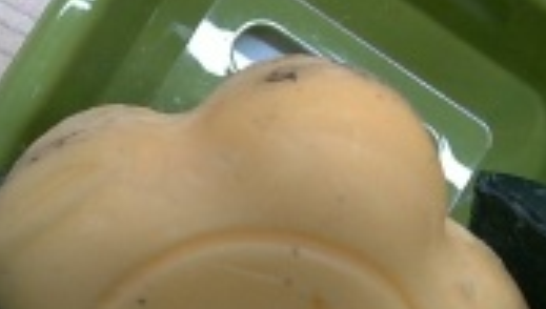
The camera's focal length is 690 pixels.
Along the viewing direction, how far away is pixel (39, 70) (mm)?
93
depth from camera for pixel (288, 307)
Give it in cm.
6.2
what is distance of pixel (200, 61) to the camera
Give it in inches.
5.0
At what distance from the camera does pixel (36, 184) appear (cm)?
6.6
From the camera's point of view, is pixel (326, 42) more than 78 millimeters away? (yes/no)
Yes.
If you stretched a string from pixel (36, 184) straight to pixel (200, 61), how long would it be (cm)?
6.5
